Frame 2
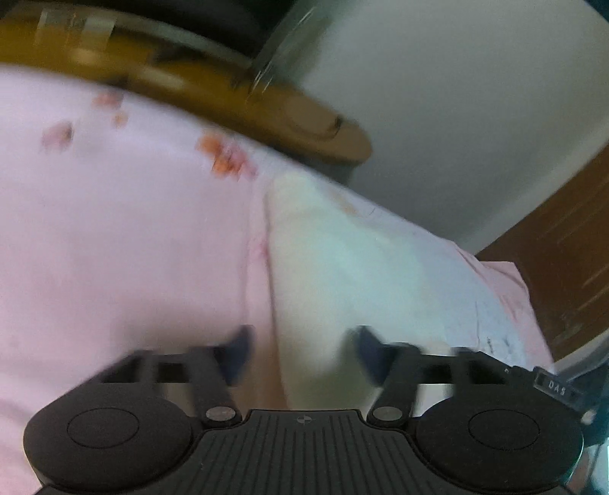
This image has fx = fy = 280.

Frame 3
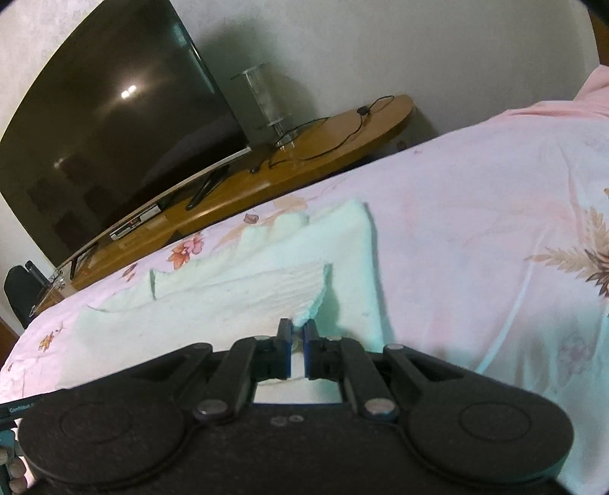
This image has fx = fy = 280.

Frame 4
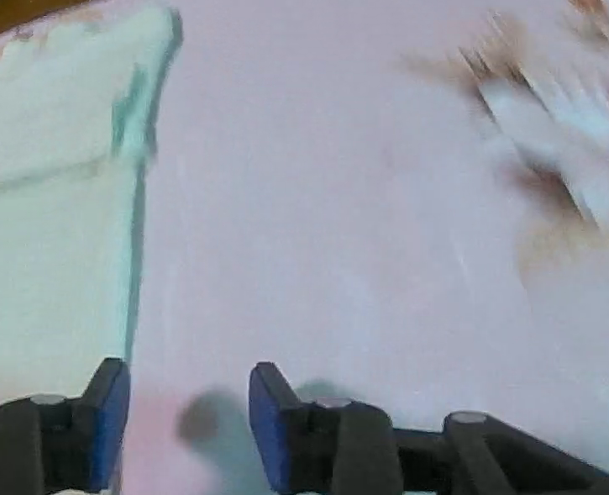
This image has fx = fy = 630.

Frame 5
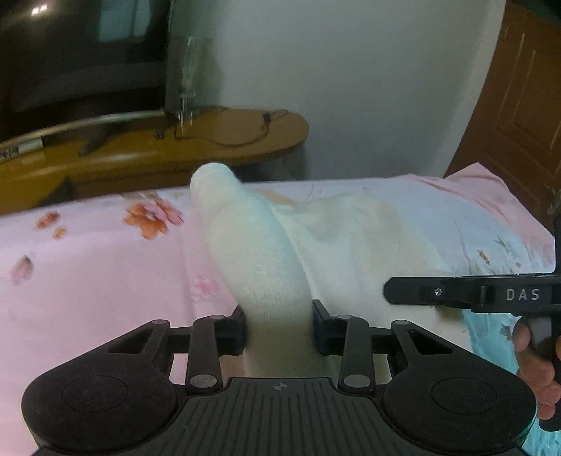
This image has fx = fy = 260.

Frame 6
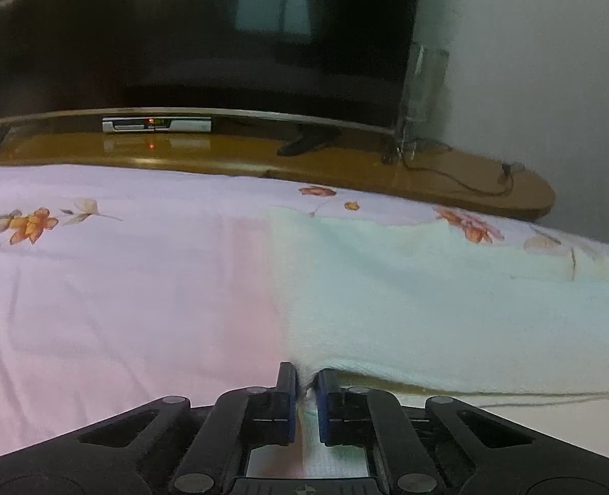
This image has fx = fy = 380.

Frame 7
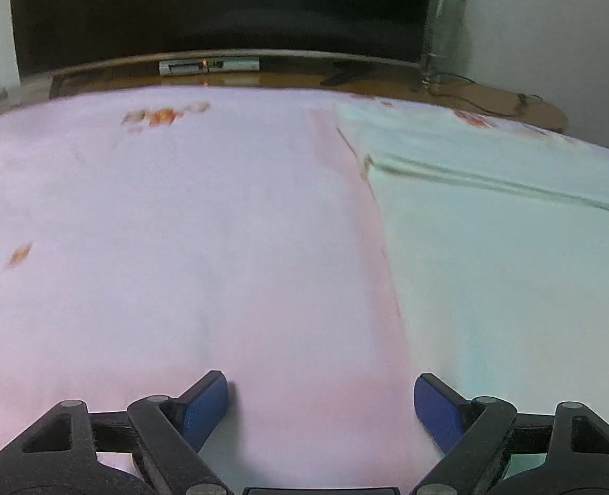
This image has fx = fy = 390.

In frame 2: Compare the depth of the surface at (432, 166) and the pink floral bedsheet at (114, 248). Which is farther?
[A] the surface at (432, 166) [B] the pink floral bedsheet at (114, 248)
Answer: [A]
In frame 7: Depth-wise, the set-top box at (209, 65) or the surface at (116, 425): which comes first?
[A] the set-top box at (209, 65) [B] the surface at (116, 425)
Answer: [B]
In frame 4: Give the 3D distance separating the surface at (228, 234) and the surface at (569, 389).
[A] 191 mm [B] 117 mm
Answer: [B]
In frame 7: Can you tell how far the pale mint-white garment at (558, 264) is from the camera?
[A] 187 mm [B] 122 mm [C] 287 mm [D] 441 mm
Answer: [A]
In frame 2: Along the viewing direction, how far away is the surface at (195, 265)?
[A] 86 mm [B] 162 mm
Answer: [B]
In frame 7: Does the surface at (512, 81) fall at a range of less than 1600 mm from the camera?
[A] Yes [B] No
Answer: [A]
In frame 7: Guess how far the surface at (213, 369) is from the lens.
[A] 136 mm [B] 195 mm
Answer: [A]
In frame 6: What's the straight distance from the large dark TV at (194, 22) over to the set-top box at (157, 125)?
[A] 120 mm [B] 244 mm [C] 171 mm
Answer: [B]
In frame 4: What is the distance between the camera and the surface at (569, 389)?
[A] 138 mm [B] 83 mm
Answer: [A]
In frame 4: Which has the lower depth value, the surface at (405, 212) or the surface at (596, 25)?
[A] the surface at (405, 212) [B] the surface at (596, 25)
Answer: [A]
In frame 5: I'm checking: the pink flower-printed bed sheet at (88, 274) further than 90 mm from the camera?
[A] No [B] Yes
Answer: [B]
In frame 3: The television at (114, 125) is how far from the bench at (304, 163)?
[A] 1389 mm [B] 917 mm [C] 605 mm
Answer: [C]
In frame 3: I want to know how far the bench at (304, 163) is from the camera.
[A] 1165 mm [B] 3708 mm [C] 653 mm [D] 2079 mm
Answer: [C]
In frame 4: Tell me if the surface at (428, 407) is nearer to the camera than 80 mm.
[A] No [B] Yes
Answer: [A]
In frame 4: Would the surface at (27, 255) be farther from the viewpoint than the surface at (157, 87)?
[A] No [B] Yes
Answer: [A]
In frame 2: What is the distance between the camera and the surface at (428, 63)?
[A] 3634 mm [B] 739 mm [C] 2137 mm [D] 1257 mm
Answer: [B]
